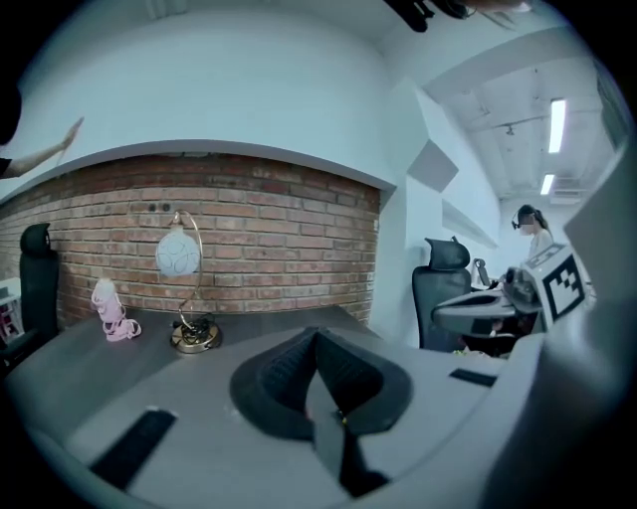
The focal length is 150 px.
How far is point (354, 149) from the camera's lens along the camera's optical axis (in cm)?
58.5

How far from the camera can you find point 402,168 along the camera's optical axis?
66.1 centimetres

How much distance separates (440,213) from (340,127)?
798 mm

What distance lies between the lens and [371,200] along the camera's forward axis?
2.662 feet

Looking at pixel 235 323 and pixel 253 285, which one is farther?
pixel 253 285

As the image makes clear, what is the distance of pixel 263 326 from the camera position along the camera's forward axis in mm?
512

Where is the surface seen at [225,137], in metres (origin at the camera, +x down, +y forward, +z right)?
(-0.406, 0.388, -0.319)

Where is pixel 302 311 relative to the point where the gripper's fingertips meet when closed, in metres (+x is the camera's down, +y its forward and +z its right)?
(0.211, 0.561, -0.082)

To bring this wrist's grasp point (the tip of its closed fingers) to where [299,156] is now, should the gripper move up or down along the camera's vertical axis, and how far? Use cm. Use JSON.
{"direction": "up", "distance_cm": 43.9}

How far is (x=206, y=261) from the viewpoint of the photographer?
20.62 inches

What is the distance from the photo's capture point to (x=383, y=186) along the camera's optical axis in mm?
731

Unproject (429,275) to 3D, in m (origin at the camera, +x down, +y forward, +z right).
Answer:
(0.097, 0.604, 0.520)

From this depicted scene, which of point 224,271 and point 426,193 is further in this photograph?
point 426,193

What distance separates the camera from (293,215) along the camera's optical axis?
64.9cm

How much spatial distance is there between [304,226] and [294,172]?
254 millimetres

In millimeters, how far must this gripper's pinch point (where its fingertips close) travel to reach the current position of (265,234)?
569

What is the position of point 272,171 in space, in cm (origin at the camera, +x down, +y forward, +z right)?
(-36.7, 59.1, -20.0)

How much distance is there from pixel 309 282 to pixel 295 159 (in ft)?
1.80

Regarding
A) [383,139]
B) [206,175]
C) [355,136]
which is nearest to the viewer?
[206,175]

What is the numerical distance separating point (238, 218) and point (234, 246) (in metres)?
0.12

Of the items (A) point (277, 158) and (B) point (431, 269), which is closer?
(A) point (277, 158)

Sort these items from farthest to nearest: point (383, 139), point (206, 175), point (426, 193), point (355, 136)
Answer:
point (426, 193)
point (383, 139)
point (355, 136)
point (206, 175)

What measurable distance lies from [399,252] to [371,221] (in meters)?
0.24

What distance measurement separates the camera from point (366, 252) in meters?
0.83

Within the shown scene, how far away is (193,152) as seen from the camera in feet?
1.42

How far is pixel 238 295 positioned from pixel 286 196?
479 millimetres

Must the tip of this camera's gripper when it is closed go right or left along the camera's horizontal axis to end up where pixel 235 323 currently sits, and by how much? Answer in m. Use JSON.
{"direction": "left", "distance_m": 0.324}
